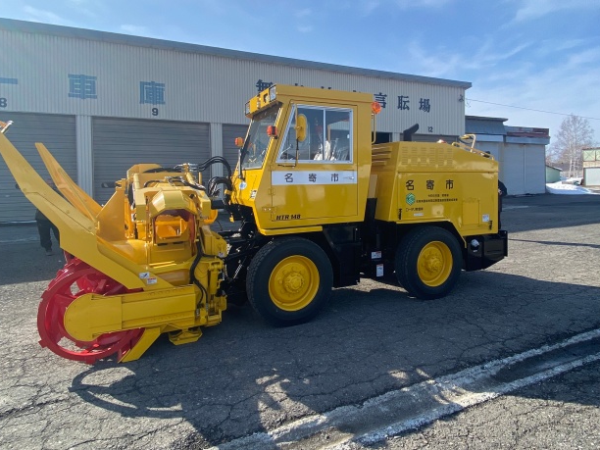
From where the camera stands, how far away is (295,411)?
320 cm

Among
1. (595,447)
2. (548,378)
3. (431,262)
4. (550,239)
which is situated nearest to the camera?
(595,447)

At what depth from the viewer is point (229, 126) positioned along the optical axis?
56.6 feet

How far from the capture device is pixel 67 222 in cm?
370

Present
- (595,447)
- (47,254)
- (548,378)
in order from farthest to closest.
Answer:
1. (47,254)
2. (548,378)
3. (595,447)

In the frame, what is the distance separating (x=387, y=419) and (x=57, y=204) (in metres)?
3.30

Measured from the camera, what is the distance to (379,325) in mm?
4966

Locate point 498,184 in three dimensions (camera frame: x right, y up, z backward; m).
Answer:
(3.11, 0.63, -6.74)

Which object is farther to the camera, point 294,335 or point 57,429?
point 294,335

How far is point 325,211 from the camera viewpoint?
5.07 metres

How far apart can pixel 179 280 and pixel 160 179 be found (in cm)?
190

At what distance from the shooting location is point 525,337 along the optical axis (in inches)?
180

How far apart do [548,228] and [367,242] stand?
9.96 meters

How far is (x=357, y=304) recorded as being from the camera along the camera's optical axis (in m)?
5.79

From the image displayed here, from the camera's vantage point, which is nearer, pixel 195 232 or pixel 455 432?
pixel 455 432

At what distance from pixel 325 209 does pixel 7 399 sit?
348 cm

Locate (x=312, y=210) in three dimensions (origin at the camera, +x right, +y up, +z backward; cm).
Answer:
(14, 17, -499)

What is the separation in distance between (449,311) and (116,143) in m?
13.7

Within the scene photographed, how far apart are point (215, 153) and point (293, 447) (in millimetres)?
15122

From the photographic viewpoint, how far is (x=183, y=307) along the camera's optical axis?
4.18 m

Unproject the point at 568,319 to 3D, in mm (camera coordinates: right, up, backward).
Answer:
(3179, -1116, -5118)

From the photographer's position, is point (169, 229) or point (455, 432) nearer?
point (455, 432)

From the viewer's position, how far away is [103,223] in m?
5.71
